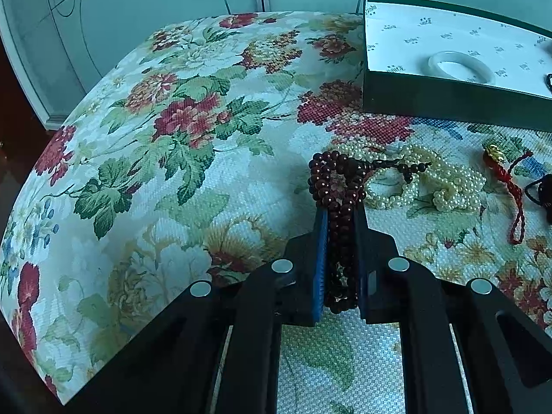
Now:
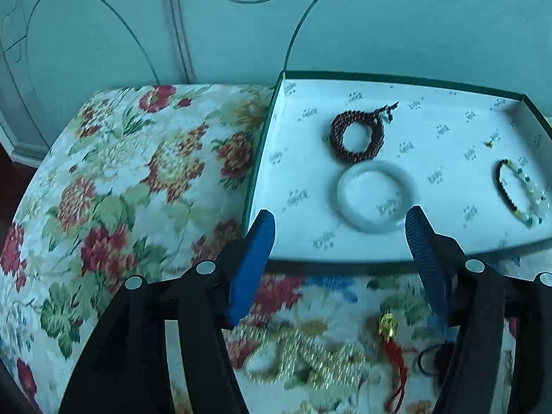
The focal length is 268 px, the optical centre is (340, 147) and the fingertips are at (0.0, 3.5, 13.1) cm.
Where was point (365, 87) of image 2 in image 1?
[433, 13]
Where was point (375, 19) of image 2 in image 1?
out of view
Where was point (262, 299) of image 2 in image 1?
[375, 133]
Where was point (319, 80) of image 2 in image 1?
[396, 4]
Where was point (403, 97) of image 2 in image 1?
[464, 26]
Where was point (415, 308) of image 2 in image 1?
[510, 151]
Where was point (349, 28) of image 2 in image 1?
out of view
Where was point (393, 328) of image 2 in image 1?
[500, 157]
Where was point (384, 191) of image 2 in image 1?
[465, 73]
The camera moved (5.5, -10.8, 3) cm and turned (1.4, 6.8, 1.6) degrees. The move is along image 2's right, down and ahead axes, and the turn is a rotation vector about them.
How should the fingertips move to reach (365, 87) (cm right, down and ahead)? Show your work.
Same point in image 1: (433, 13)
Lens distortion: too large to triangulate
Estimated depth ~ 30.3 cm
Right of the camera ~ 2.9 cm
Down from the camera ~ -7.0 cm
From the fingertips = (right, down, depth) - fingertips = (2.9, -7.0, 30.3) - (0.0, 3.5, 13.1) = (2.9, -10.5, 17.2) cm
Would the fingertips close on that exact spot? no
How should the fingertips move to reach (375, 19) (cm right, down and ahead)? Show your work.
Same point in image 1: out of view, so can't triangulate
Estimated depth ~ 30.6 cm
Right of the camera ~ 4.3 cm
Down from the camera ~ -16.0 cm
From the fingertips = (right, down, depth) - fingertips = (4.3, -16.0, 30.6) - (0.0, 3.5, 13.1) = (4.3, -19.5, 17.5) cm
Would the fingertips close on that exact spot? no
